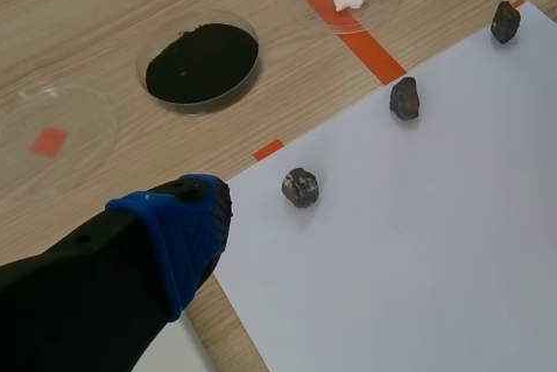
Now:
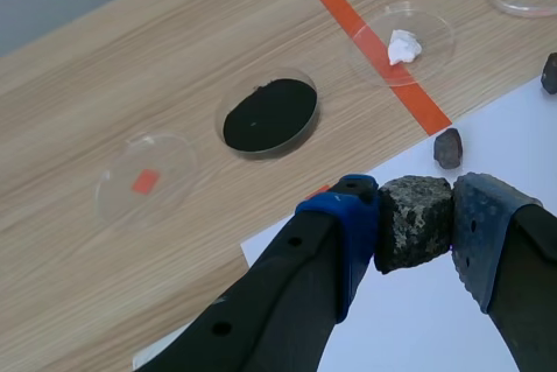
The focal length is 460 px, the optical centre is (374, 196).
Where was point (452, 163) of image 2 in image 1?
[411, 114]
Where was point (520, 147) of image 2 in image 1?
[477, 97]
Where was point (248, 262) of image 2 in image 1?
hidden
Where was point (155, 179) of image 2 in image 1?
[64, 137]
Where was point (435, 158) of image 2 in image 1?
[391, 108]
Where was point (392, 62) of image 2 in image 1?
[338, 8]
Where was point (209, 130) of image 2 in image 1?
[127, 80]
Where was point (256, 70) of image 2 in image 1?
[180, 13]
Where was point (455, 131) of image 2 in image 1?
[412, 80]
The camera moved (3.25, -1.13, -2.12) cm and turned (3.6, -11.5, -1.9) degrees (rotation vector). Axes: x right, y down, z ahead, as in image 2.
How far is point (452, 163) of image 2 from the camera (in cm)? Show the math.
In image 1: (411, 114)
Lens distortion: small
Corrected for the turn = (411, 114) rotated by (-3.6, 11.5, 1.9) degrees = (508, 144)
Parallax in x = 508 − 452 = 56 px
Pixels from centre = 508 − 374 = 134 px
Depth = (focal length × move right − pixels from centre × move ahead) / parallax = (460 × 3.25 − 134 × (-2.12)) / 56 = (1495 − (-284.08)) / 56 = 1779.08 / 56 = 31.8 cm
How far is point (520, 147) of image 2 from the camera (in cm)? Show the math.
In image 1: (477, 97)
Lens distortion: small
Corrected for the turn = (477, 97) rotated by (-3.6, 11.5, 1.9) degrees = (581, 126)
Parallax in x = 581 − 520 = 61 px
Pixels from centre = 581 − 374 = 207 px
Depth = (focal length × move right − pixels from centre × move ahead) / parallax = (460 × 3.25 − 207 × (-2.12)) / 61 = (1495 − (-438.84)) / 61 = 1933.84 / 61 = 31.7 cm
